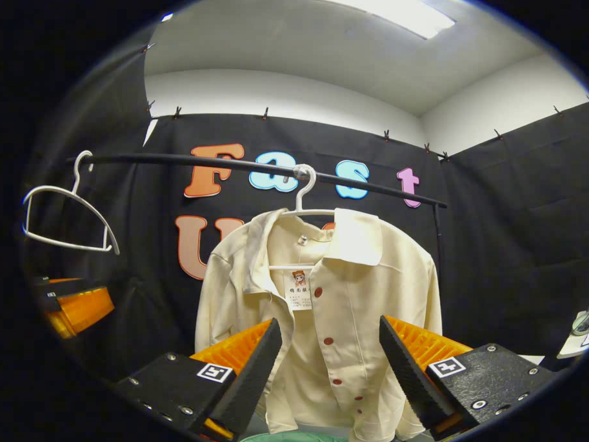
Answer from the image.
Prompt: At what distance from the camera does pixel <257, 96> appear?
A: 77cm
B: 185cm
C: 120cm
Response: B

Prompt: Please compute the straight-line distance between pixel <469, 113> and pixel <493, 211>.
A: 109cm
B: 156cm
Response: B

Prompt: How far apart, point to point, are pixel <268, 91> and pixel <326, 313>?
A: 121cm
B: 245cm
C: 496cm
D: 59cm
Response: B

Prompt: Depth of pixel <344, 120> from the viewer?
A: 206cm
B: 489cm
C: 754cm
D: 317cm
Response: A

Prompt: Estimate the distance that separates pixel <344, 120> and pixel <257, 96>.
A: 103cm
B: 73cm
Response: A

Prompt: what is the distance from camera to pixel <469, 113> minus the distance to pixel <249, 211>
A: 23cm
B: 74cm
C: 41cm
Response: C

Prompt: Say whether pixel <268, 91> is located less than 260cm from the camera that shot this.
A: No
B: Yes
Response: B

